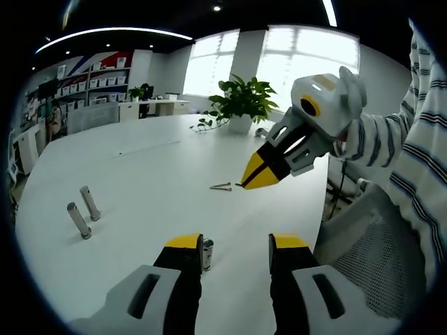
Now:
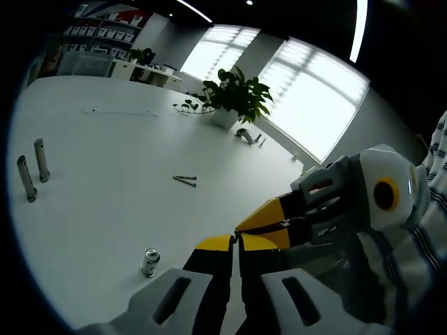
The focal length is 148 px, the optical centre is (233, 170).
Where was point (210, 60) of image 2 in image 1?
[207, 74]
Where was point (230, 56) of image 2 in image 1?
[224, 64]
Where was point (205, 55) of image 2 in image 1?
[200, 71]
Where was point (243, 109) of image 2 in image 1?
[253, 111]
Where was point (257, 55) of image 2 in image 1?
[247, 54]
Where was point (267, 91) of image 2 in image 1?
[268, 87]
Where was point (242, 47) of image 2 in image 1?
[231, 52]
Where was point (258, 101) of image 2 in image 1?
[264, 98]
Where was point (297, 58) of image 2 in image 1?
[285, 43]
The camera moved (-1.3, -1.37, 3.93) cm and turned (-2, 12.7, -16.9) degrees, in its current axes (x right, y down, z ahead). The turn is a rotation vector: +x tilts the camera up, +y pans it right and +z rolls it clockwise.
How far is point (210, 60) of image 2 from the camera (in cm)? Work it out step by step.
Same point in image 1: (207, 74)
Lens distortion: too large to triangulate
Depth ≈ 280.3 cm
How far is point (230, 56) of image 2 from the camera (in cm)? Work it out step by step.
Same point in image 1: (224, 64)
Lens distortion: too large to triangulate
Depth ≈ 256.3 cm
